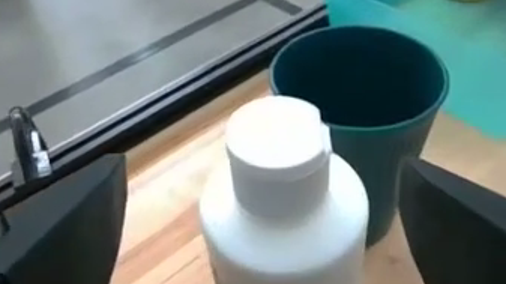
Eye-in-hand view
Pulling the dark teal round cup toward the side edge of the photo it's closest to: left or right? right
Which of the dark teal round cup or the white cap seen at (280, 152) does not have the other one to its left, from the camera's view? the white cap
